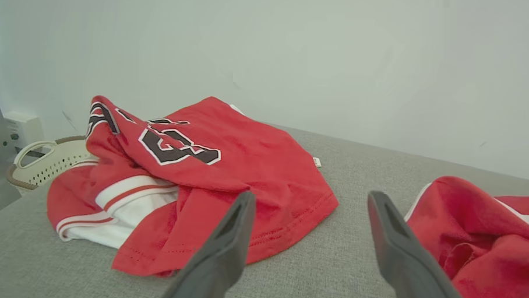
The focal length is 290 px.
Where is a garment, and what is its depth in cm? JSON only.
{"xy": [143, 198], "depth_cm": 20.8}
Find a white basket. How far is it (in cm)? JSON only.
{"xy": [73, 147], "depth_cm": 68.3}
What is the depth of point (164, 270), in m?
0.177
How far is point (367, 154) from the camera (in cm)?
39.7
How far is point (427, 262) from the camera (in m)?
0.072
